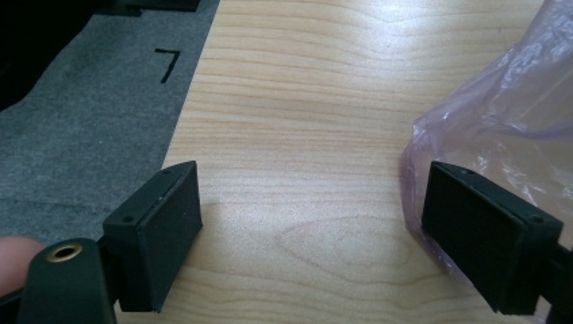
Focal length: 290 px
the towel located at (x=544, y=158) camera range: not in this picture
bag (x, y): (x=514, y=115)
